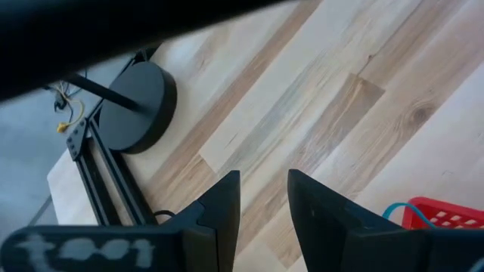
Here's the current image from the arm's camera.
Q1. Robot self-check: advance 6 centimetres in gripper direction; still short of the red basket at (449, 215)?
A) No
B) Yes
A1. A)

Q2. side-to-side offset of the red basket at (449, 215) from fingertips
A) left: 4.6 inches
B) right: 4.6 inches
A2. B)

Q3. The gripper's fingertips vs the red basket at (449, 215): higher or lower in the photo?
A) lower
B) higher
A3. B)

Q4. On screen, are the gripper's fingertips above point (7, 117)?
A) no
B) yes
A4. A)

